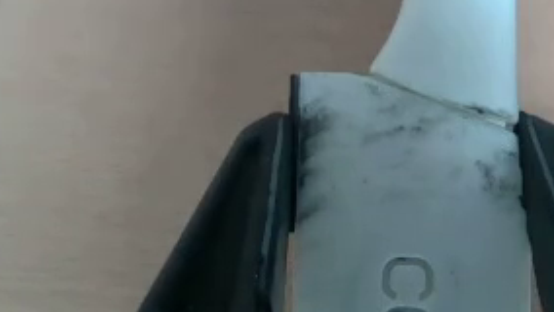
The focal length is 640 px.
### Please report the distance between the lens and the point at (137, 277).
The depth of the point at (137, 277) is 18.2 cm.

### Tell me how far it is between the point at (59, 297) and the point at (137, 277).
The segment joining the point at (59, 297) and the point at (137, 277) has a length of 2.2 cm.

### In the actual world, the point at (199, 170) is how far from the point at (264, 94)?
The point at (199, 170) and the point at (264, 94) sit about 2.9 cm from each other.

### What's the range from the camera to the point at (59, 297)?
In this image, the depth of the point at (59, 297) is roughly 18.3 cm.

